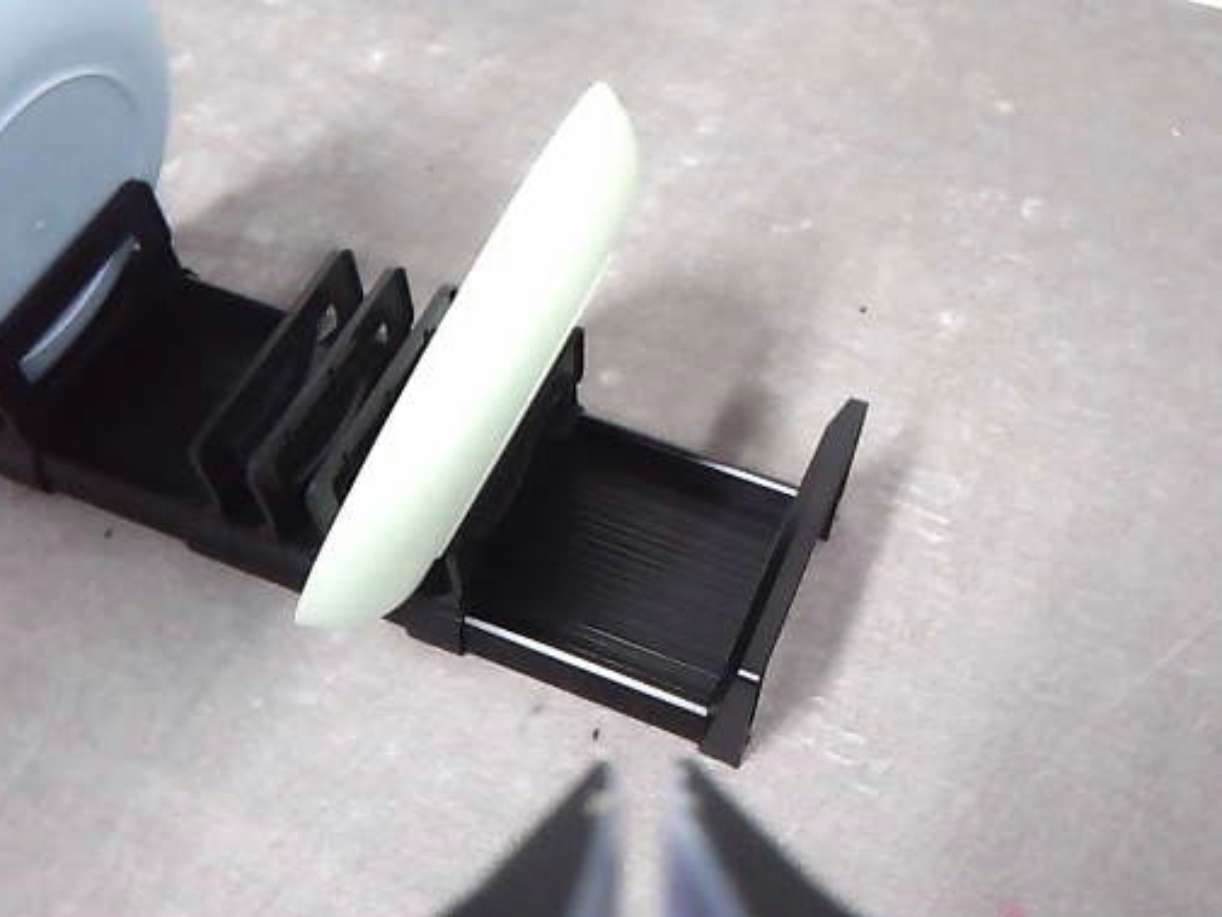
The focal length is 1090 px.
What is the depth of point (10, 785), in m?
0.398
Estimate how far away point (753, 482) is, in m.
0.442
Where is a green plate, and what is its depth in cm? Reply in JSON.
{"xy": [477, 361], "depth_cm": 27.0}
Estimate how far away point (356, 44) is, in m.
0.593
